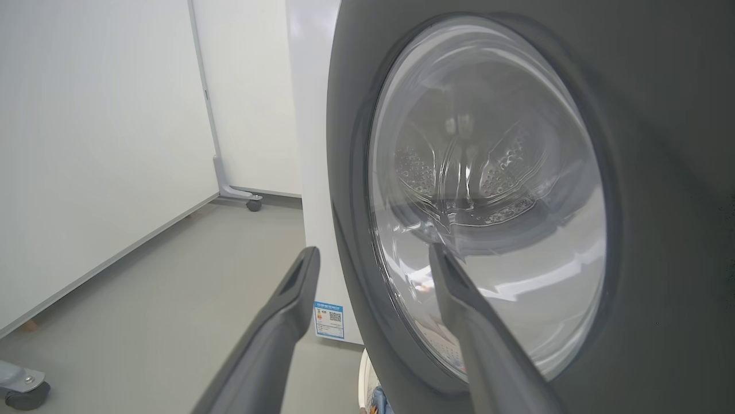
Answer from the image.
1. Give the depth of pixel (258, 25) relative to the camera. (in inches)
36.3 in
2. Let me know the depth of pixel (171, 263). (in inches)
35.2 in
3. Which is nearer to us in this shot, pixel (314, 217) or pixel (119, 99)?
pixel (314, 217)
